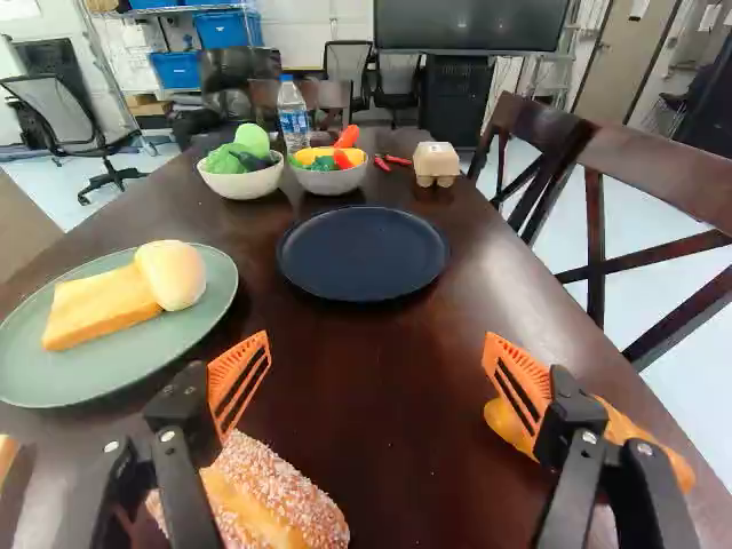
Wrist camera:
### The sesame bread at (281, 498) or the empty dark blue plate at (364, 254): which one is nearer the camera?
The sesame bread.

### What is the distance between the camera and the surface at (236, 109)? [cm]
~233.9 cm.

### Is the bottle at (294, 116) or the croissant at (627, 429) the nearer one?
The croissant.

